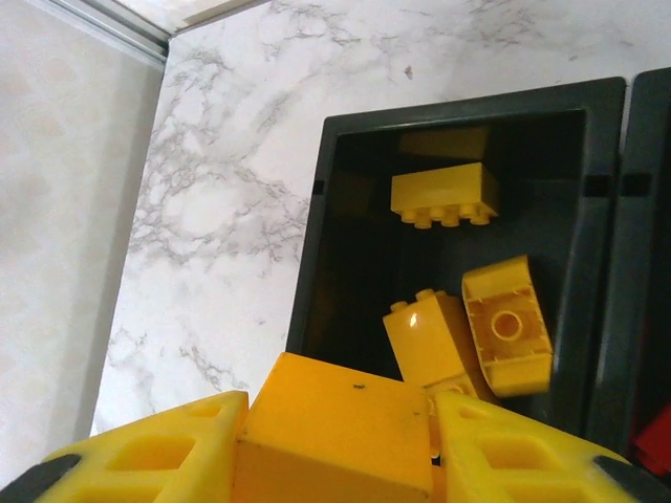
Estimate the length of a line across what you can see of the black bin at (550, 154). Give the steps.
True span ≈ 11.8 cm
Opposite edges: (310, 208), (603, 257)
Span in the image = √((603 - 310)² + (257 - 208)²) = 297 px
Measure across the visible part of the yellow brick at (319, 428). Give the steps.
True span ≈ 3.5 cm
Opposite edges: (243, 428), (428, 428)
Span in the image = 428 - 243 = 185 px
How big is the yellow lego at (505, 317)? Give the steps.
True span ≈ 5.9 cm
Opposite edges: (491, 265), (526, 393)
Span in the image = √((526 - 491)² + (393 - 265)²) = 133 px
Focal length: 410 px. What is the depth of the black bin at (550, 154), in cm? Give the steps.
Distance from the camera = focal length × true span / span in the image = 410 × 11.8 / 297 = 16.3 cm
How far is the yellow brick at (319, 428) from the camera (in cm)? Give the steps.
Distance from the camera = focal length × true span / span in the image = 410 × 3.5 / 185 = 7.8 cm
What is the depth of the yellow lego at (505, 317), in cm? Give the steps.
Distance from the camera = focal length × true span / span in the image = 410 × 5.9 / 133 = 18.2 cm
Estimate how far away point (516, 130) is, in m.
0.153
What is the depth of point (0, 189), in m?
0.429
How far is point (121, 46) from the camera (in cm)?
49.9
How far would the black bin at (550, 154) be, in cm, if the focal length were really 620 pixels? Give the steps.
Distance from the camera = focal length × true span / span in the image = 620 × 11.8 / 297 = 24.6 cm
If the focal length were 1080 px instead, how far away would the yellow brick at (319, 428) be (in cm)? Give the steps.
Distance from the camera = focal length × true span / span in the image = 1080 × 3.5 / 185 = 20.4 cm
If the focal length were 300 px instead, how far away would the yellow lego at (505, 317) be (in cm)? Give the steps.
Distance from the camera = focal length × true span / span in the image = 300 × 5.9 / 133 = 13.3 cm
